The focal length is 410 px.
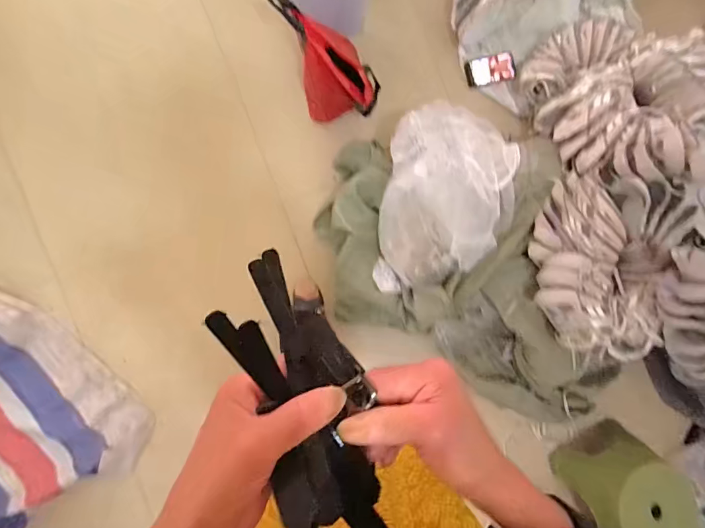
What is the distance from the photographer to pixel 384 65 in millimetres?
1358

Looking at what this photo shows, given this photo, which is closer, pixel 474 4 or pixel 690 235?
pixel 690 235

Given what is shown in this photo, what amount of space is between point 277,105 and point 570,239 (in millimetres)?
890

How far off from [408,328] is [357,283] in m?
0.19

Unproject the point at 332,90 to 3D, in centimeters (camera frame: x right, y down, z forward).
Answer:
(-4.9, -45.6, 107.4)

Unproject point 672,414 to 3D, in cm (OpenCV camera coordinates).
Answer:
(107.3, 50.4, 129.2)

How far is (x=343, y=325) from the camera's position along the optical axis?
1160 millimetres

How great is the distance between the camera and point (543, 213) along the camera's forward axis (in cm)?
104.2

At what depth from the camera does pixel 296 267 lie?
3.940 feet

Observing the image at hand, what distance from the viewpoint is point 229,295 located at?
4.066ft

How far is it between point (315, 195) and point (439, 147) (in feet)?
1.30

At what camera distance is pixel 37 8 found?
1.09 metres

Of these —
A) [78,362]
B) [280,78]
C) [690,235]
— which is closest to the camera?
[690,235]

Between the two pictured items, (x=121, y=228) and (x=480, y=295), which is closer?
(x=480, y=295)

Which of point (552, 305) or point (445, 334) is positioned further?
point (445, 334)

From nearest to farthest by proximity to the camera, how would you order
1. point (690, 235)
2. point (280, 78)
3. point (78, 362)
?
point (690, 235) → point (78, 362) → point (280, 78)

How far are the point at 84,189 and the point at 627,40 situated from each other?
158.0 cm

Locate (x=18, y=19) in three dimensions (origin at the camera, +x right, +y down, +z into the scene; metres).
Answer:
(-0.833, -0.614, 1.073)

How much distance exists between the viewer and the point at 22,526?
1.06 m

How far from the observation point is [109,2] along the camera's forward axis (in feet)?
3.78

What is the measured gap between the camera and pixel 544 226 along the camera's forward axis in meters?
1.02

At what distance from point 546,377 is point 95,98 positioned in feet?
4.85

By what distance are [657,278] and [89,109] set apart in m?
1.53
